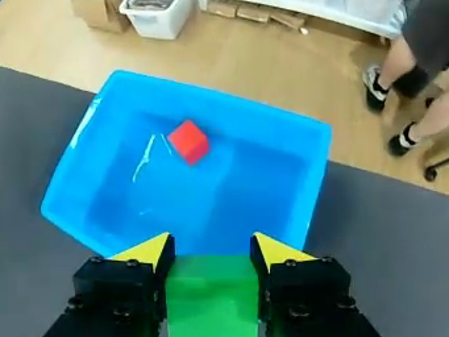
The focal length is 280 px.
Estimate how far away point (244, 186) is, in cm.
27.7
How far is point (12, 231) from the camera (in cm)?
27.2
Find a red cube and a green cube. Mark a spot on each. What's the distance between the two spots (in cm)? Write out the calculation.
Red cube: at (188, 138), depth ≈ 27.1 cm
Green cube: at (211, 290), depth ≈ 8.9 cm
Difference in the image plane ≈ 6.1 cm
Depth difference = 27.1 - 8.9 = 18.2 cm
Distance = sqrt(difference in the image plane^2 + depth difference^2) = sqrt(6.1^2 + 18.2^2) = 19.2 cm
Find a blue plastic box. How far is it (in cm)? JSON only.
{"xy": [121, 190], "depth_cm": 28.7}
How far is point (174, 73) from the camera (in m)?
1.28
